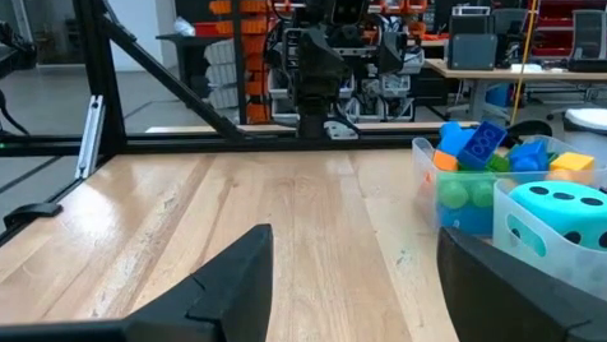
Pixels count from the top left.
Between the spot at column 61, row 240 and the spot at column 86, row 309, the one that comes first in depth is the spot at column 86, row 309.
Along the camera's viewing axis, the spot at column 154, row 225 is 50.3 cm out.
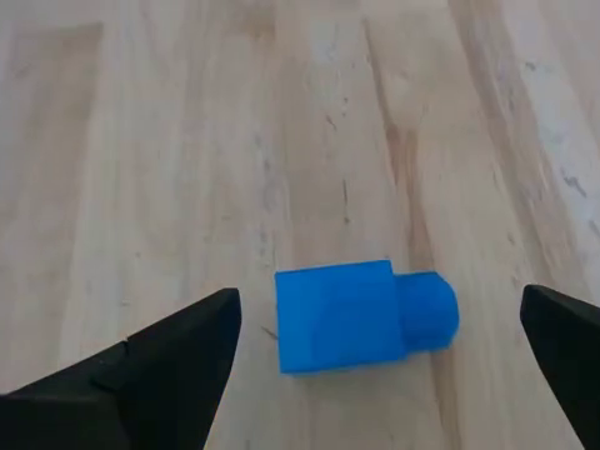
Between the spot at column 375, row 308 and the spot at column 119, row 119, the one that comes first in depth is the spot at column 375, row 308.
Along the camera's viewing axis, the spot at column 515, row 120 is 18.0 cm out.
